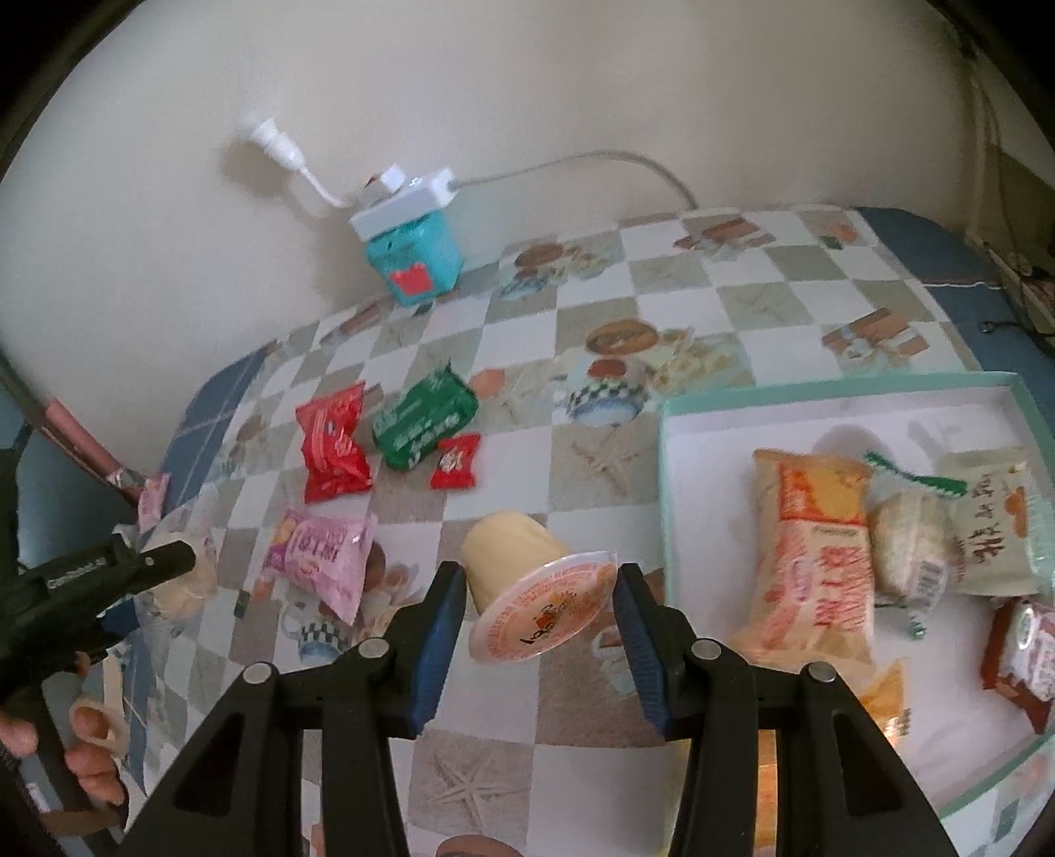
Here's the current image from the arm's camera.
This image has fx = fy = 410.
Query: A shout from the camera bounces off each object. Which of the cream pudding cup located at (x=521, y=567) or the red packet located at (x=333, y=455) sends its echo back quicker?
Result: the cream pudding cup
Query: If the pink packet located at (x=324, y=554) were pushed to the right in the image, would it end up nearer the photo's centre?
Result: yes
Query: Which of the pink packet located at (x=324, y=554) or the green packet located at (x=426, y=416) would a wiper moving downward from the image's top border reach sooner?
Result: the green packet
Query: Which direction, right or left as seen in the image, should the orange packet located at (x=818, y=561) be nudged to get it farther from the small red candy located at (x=455, y=462)?
Result: right
Query: The orange packet located at (x=818, y=561) lands on which side, left or right, if the image is flipped side-to-side?
Result: left
